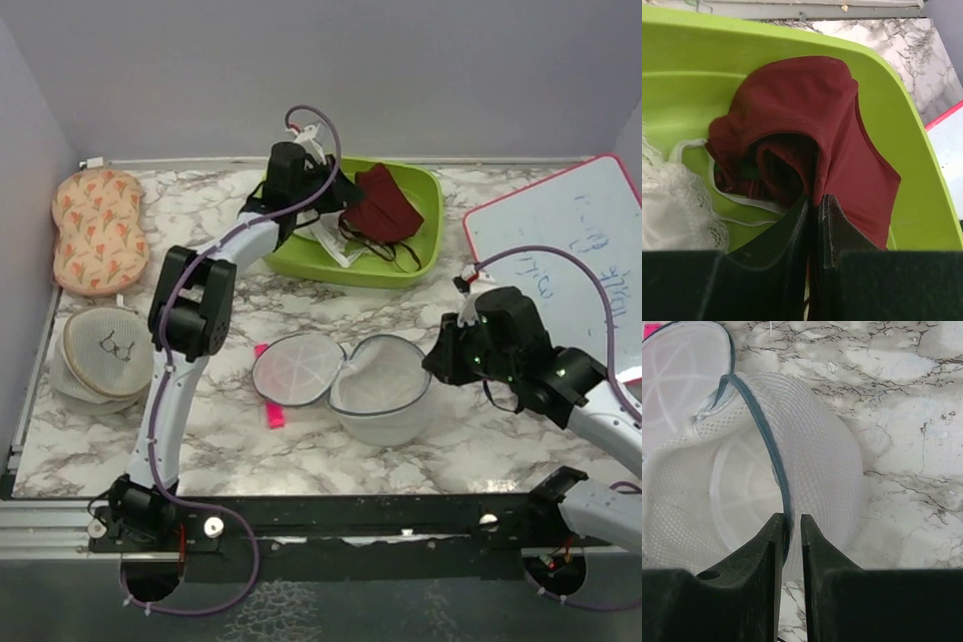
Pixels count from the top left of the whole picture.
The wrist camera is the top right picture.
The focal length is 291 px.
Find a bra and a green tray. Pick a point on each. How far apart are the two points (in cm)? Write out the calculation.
Bra: at (824, 114), depth: about 15.3 cm
Green tray: at (664, 87), depth: about 16.1 cm
Gap in the image plane: about 9.2 cm
Depth gap = 16.1 - 15.3 = 0.8 cm
Total distance = sqrt(gap in the image plane^2 + depth gap^2) = sqrt(9.2^2 + 0.8^2) = 9.2 cm
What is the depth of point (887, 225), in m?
0.209
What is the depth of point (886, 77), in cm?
25.1
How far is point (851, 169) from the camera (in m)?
0.177
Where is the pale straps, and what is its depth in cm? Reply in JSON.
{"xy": [737, 197], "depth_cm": 20.3}
